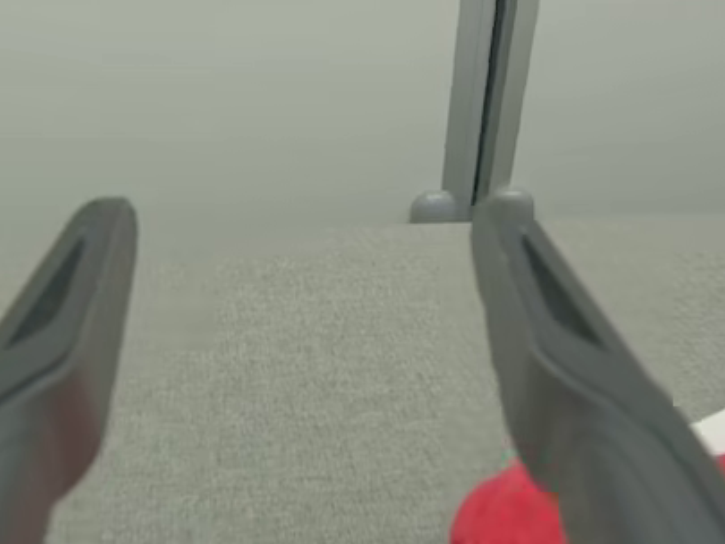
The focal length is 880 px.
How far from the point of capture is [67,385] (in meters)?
0.079

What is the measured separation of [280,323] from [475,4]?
1.333 feet

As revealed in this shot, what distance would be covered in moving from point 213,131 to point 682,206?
430 mm

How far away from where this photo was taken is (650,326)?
369mm

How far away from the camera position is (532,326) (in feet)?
0.284

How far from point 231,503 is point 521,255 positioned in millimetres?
204

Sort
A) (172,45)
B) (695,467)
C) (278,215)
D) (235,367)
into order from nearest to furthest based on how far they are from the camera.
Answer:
(695,467)
(235,367)
(172,45)
(278,215)

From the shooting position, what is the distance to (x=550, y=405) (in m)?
0.084

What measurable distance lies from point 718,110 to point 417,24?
285 mm

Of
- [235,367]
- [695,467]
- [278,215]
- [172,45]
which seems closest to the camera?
[695,467]

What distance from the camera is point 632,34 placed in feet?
2.333

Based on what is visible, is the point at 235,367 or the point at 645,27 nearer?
the point at 235,367

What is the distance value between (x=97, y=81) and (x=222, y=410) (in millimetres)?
419

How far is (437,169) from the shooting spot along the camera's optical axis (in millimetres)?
747

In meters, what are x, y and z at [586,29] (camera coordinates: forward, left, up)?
(0.701, -0.182, 0.196)

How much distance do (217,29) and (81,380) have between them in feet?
1.982

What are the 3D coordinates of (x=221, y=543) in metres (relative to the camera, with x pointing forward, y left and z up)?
(0.265, 0.041, -0.079)

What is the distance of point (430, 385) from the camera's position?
1.082 ft

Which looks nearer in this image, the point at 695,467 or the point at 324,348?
the point at 695,467

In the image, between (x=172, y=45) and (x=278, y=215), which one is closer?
(x=172, y=45)

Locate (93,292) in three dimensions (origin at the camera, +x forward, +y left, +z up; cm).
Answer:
(8.7, 2.7, -0.2)

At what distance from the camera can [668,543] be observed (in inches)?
2.68

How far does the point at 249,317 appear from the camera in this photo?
370mm
